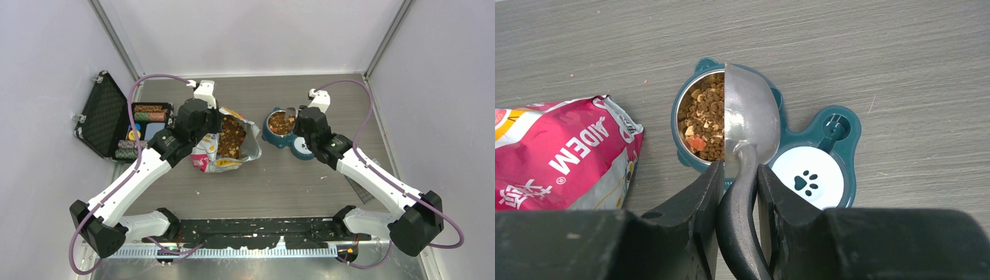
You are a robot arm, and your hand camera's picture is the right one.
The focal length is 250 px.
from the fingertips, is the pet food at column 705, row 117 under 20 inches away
Yes.

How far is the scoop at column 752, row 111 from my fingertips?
Approximately 1.6 inches.

